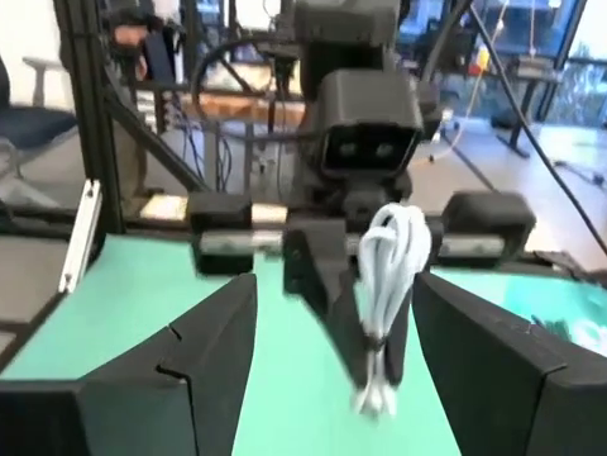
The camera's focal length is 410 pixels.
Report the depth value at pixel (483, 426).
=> About 71 millimetres.
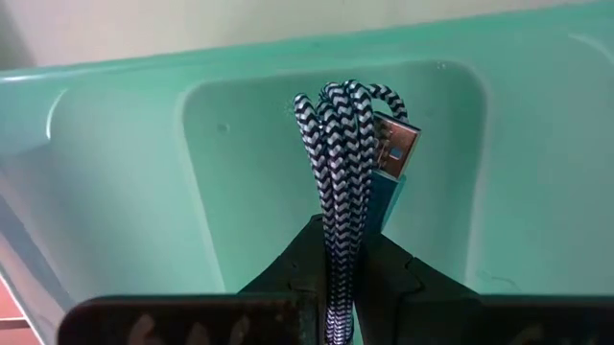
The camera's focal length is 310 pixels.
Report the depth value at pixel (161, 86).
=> About 110 millimetres.
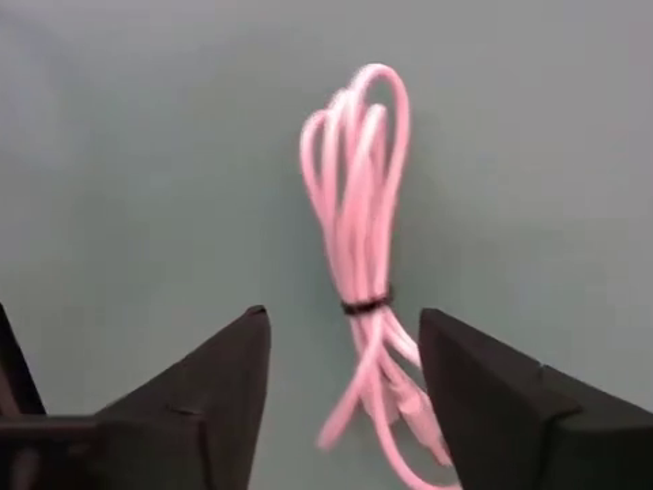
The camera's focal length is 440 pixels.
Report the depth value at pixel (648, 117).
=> About 134 millimetres.
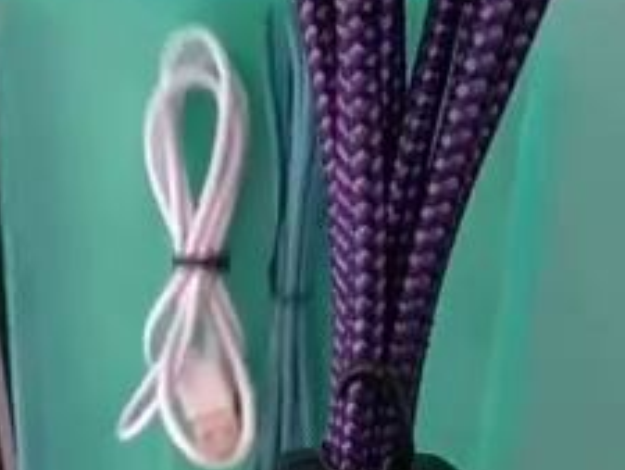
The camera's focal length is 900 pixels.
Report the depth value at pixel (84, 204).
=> About 289 millimetres.
